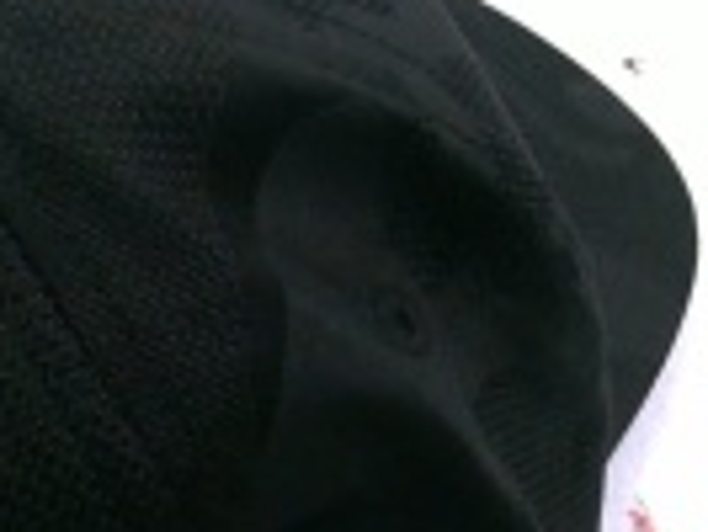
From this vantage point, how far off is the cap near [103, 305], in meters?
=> 0.117
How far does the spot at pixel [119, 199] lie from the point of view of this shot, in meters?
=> 0.120
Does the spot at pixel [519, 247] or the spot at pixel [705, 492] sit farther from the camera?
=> spot at pixel [705, 492]
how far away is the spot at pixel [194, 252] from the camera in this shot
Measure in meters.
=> 0.122
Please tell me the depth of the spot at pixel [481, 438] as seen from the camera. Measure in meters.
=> 0.147
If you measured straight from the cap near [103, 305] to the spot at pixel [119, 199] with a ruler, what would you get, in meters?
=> 0.011
